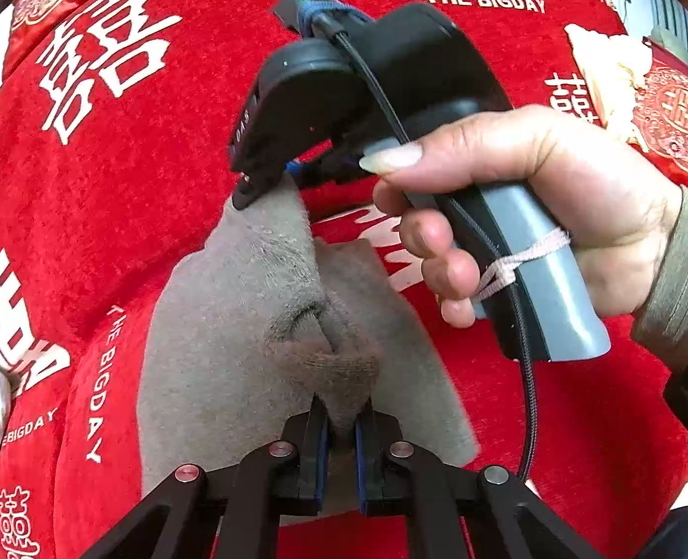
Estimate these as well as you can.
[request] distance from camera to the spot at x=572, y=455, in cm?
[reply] 13.4 cm
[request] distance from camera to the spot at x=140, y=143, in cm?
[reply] 28.7 cm
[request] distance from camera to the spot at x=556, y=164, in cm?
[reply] 6.7 cm
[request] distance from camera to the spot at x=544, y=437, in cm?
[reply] 15.0 cm
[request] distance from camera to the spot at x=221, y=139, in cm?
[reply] 31.2 cm
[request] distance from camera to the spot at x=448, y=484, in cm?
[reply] 5.8 cm
